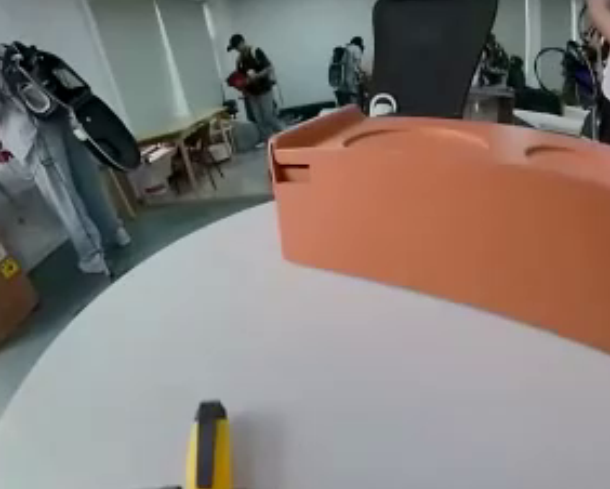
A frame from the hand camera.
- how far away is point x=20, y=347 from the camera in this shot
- It's about 119.2 cm away.
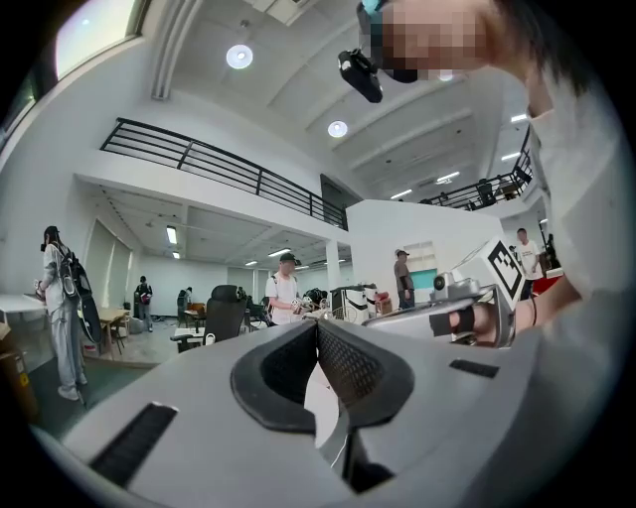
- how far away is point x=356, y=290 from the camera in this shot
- It's about 299.6 cm away.
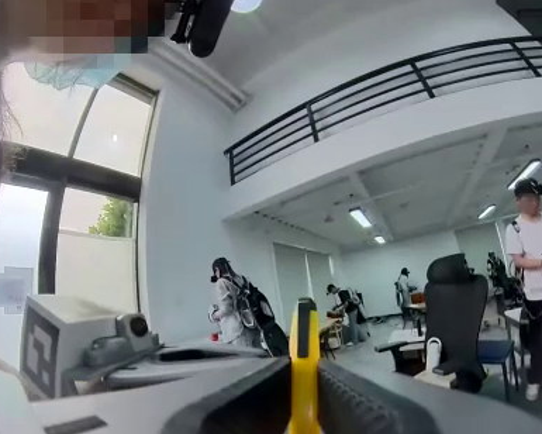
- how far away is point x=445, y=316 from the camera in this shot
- It's about 93.2 cm away.
